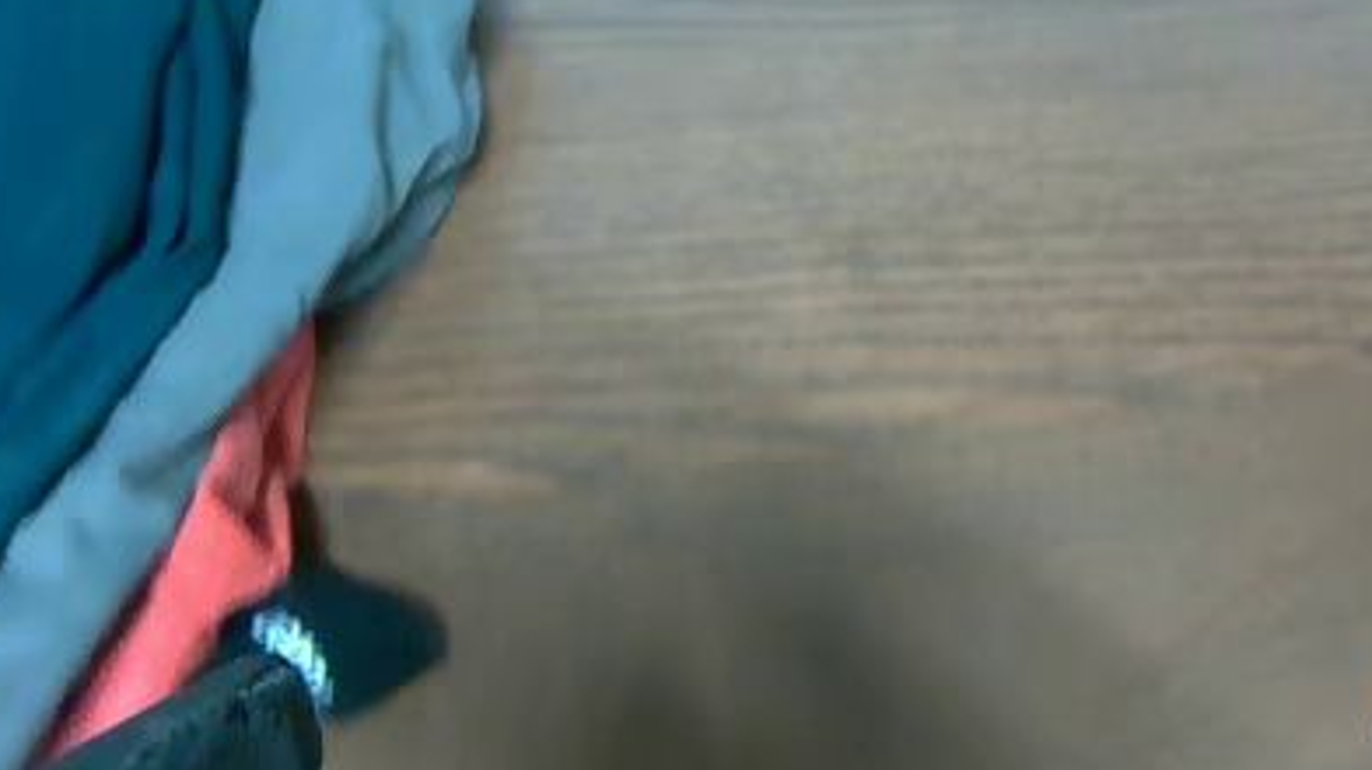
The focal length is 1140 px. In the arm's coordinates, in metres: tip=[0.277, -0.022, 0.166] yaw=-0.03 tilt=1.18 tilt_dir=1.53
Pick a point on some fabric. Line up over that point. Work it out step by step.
Fabric: pixel (229, 558)
Spot straight below the gripper: below the image
Error right in the image ≈ -0.139 m
Error up in the image ≈ 0.090 m
Image right, in the arm's axes = (cos(yaw), sin(yaw)) = (cos(-0.03), sin(-0.03)) = (1.000, -0.030)
Image up, in the arm's axes = (-sin(yaw), cos(yaw)) = (0.030, 1.000)
Move = error right × image right + error up × image up = -0.139 × (1.000, -0.030) + 0.090 × (0.030, 1.000) = (-0.136, 0.094) m
Goal = tip + move = (0.277, -0.022) + (-0.136, 0.094) = (0.141, 0.072) m
Distance to move = √((-0.136)² + 0.094²) = 0.165 m
Lined up to begin with (within 0.02 m)? 0.165 ≥ 0.02, so no
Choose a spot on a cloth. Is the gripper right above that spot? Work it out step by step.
Cloth: pixel (362, 61)
Spot straight below the gripper: below the image
Error right in the image ≈ -0.155 m
Error up in the image ≈ 0.258 m
Image right, in the arm's axes = (cos(yaw), sin(yaw)) = (cos(-0.03), sin(-0.03)) = (1.000, -0.030)
Image up, in the arm's axes = (-sin(yaw), cos(yaw)) = (0.030, 1.000)
Move = error right × image right + error up × image up = -0.155 × (1.000, -0.030) + 0.258 × (0.030, 1.000) = (-0.147, 0.263) m
Goal = tip + move = (0.277, -0.022) + (-0.147, 0.263) = (0.130, 0.241) m
Distance to move = √((-0.147)² + 0.263²) = 0.301 m
Lined up (within 0.02 m)? 0.301 ≥ 0.02, so no
